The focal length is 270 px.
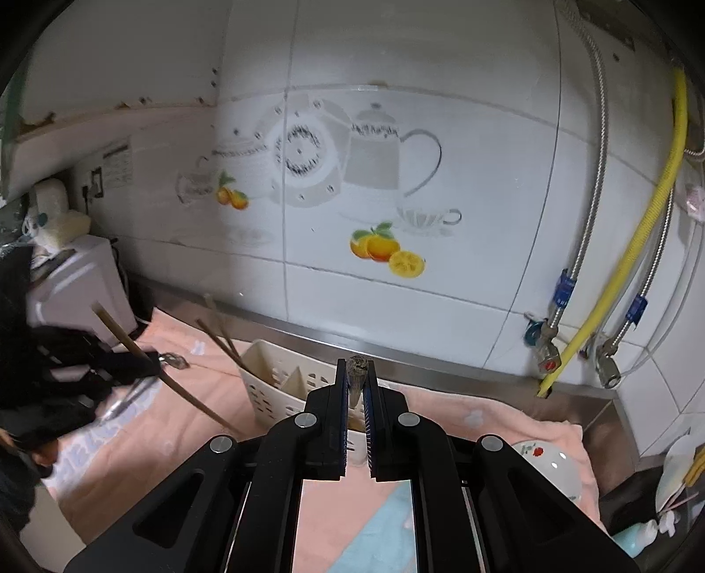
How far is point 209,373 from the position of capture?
1.510ft

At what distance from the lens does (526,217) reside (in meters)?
0.261

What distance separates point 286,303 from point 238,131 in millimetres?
280

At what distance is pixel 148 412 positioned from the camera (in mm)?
362

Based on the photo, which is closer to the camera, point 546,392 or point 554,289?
point 554,289

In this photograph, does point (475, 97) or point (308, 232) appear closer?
point (475, 97)

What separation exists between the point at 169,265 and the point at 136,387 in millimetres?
269

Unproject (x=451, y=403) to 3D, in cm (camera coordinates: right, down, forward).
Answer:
(16.1, 16.7, 39.3)

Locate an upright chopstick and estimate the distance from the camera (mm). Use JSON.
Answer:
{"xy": [356, 375], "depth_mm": 120}

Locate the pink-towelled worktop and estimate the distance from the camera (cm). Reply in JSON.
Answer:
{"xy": [507, 419], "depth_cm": 36.4}

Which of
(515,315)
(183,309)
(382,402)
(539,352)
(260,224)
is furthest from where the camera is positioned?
(183,309)

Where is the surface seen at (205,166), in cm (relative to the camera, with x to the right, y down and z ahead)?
(-23.0, -21.0, 34.6)

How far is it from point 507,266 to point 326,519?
40.9 cm

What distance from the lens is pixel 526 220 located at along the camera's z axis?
0.263 m

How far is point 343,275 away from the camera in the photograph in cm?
37.8

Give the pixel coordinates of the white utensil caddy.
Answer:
[273,379]

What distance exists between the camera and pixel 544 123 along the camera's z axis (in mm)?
196

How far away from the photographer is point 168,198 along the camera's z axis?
39.9 cm

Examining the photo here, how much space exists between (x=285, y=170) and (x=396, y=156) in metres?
0.145

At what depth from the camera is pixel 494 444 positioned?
2.51 inches
